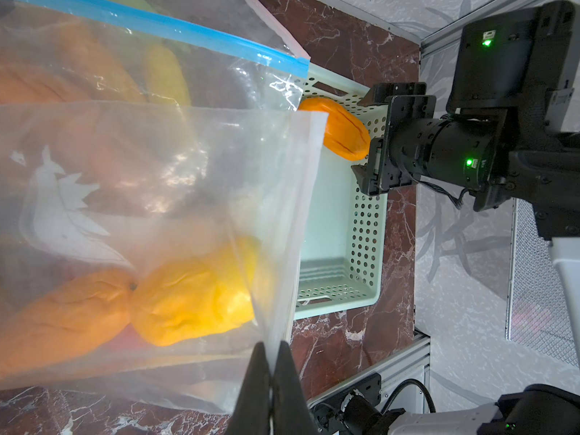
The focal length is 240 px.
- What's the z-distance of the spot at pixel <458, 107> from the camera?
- 21.6 centimetres.
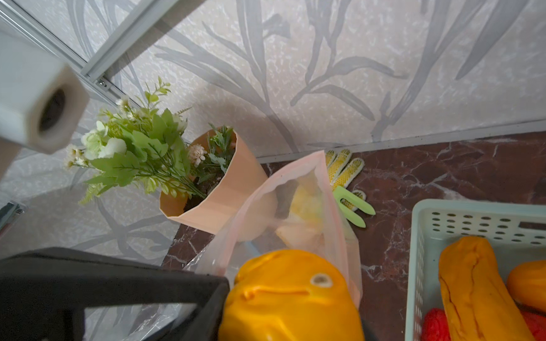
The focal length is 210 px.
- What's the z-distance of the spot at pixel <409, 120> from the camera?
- 39.8 centimetres.
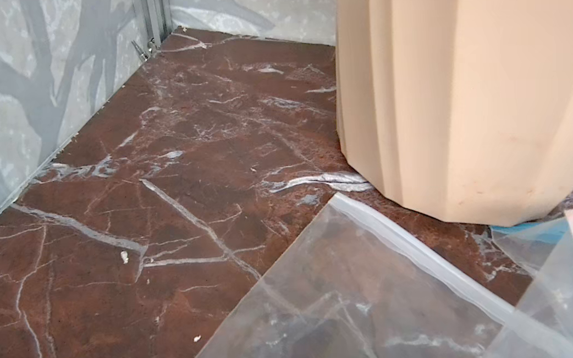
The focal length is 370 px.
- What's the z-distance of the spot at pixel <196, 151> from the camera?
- 27.7 centimetres.
